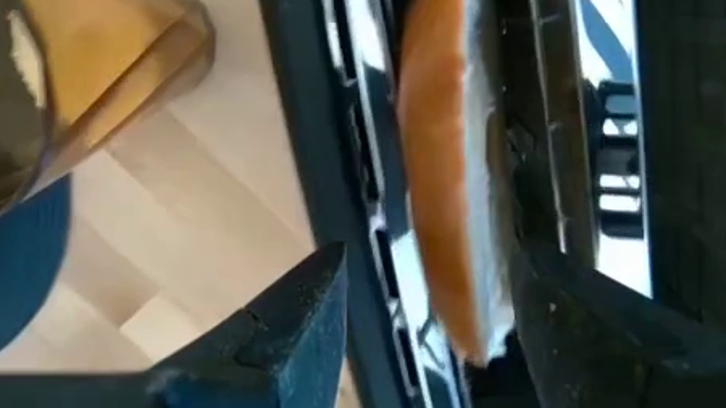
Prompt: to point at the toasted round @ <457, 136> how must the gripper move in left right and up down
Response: 0.005 meters to the right and 0.030 meters up

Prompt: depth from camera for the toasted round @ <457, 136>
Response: 0.095 meters

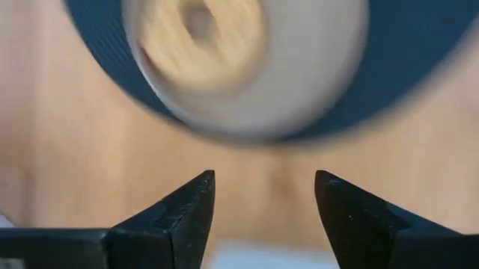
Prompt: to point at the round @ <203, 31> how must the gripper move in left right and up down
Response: 0.043 meters to the left and 0.070 meters up

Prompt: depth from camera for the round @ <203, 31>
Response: 0.202 meters

